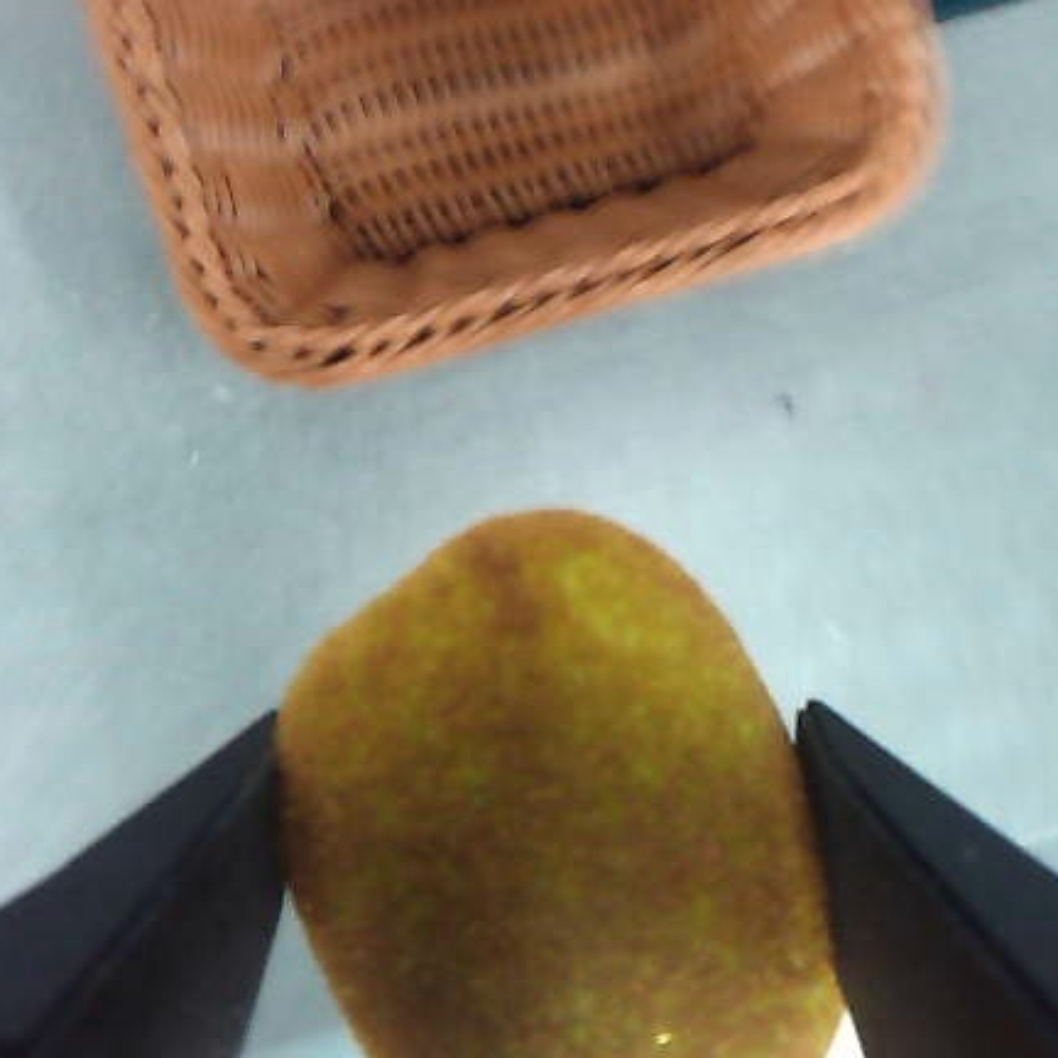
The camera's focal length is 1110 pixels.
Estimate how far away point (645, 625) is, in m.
0.110
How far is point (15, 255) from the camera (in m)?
0.340
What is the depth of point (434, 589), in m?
0.112
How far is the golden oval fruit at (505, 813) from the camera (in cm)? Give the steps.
Physical size ≈ 5.0 cm
Opposite edges: (286, 853), (795, 762)
Size in the image = sqrt((795 - 286)^2 + (853 - 762)^2) = 517 px
Depth = focal length * physical size / size in the image = 1110 * 5.0 / 517 = 10.7 cm
